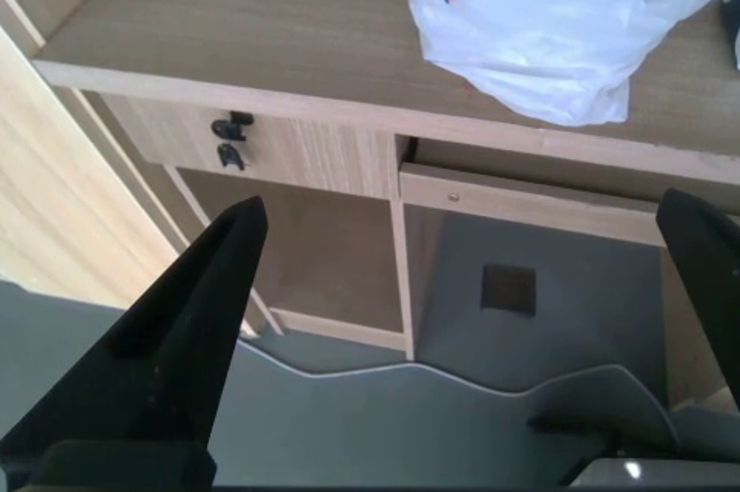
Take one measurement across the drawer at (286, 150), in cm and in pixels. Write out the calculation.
Actual size ≈ 29.0 cm
Edge pixels: (123, 126), (395, 167)
Size in pixels = √((395 − 123)² + (167 − 126)²) = 275 px
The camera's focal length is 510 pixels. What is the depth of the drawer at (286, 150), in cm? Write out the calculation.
Depth = focal length × actual size / size in pixels = 510 × 29.0 / 275 = 53.8 cm
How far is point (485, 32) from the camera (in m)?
0.340
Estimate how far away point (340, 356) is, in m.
1.039
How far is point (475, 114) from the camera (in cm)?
40.1
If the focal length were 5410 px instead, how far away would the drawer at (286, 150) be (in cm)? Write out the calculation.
Depth = focal length × actual size / size in pixels = 5410 × 29.0 / 275 = 570.5 cm
